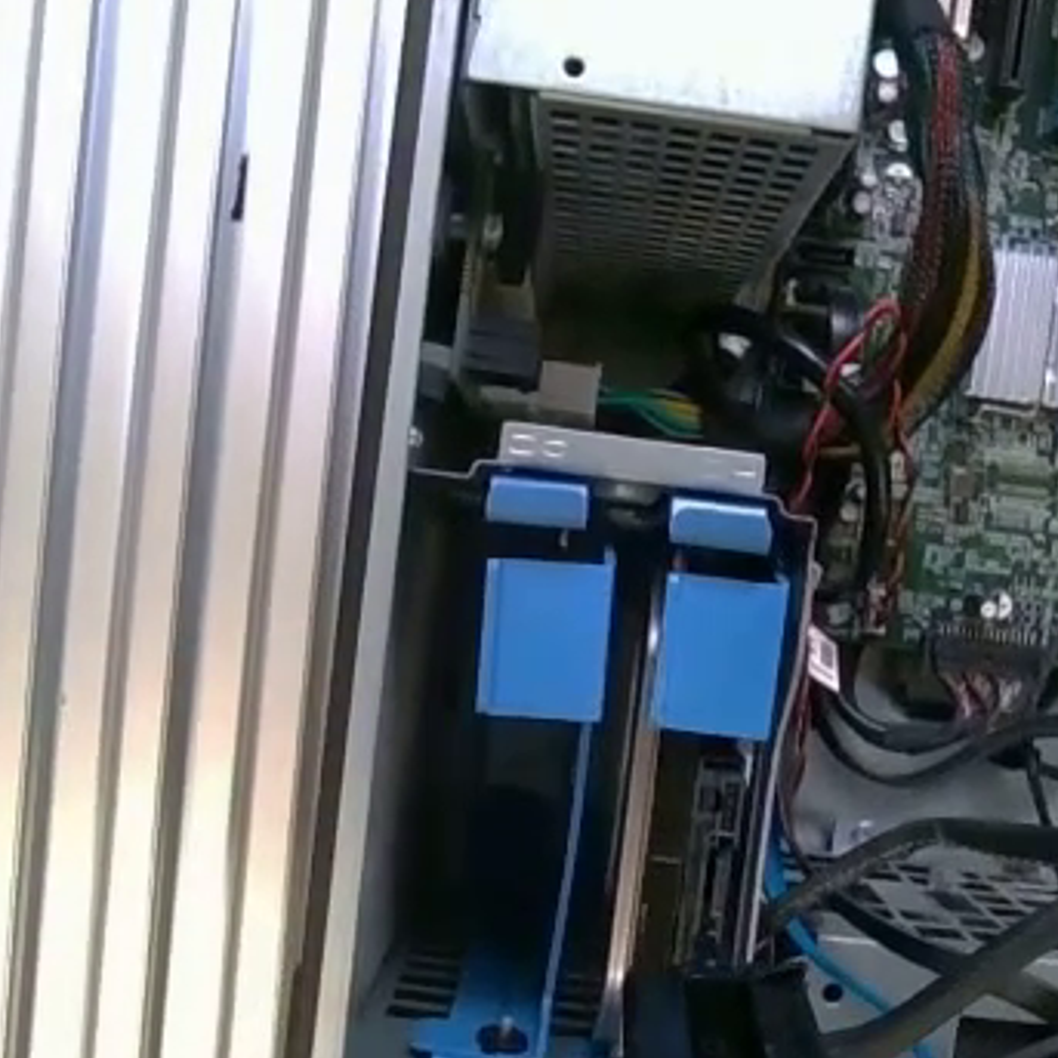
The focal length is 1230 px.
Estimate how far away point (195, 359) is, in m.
0.35
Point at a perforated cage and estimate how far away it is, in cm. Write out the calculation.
Position in the image: (667, 202)
Opposite edges: (545, 192), (799, 223)
Size in the image = √((799 - 545)² + (223 - 192)²) = 256 px
Physical size ≈ 5.0 cm
Depth = focal length · physical size / size in the image = 1230 · 5.0 / 256 = 24.0 cm
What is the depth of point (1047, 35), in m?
0.33
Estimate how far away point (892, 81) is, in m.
0.32
